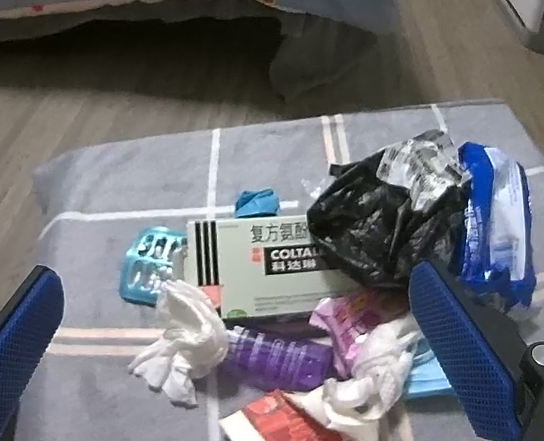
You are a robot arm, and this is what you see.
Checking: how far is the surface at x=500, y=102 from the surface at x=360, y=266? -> ~33 cm.
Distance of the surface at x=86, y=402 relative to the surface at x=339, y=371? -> ~18 cm.
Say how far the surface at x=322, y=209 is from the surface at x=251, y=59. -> ~71 cm.
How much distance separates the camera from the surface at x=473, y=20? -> ~103 cm.
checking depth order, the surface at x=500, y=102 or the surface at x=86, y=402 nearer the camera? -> The surface at x=86, y=402.
